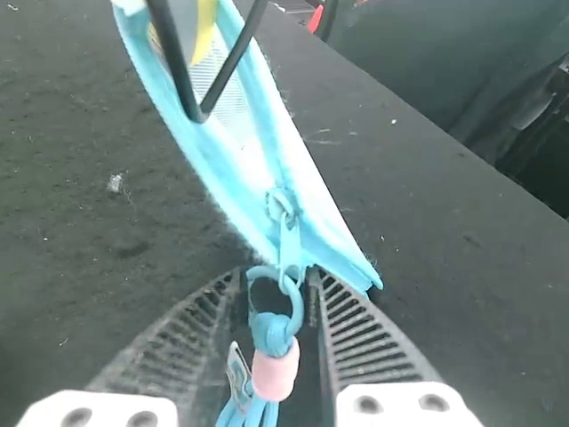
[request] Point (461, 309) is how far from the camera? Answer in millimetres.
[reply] ~299 millimetres
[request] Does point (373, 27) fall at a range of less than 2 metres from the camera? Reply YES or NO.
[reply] YES
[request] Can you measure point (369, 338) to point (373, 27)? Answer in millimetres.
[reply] ~829 millimetres
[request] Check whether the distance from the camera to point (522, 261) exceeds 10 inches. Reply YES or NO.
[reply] YES
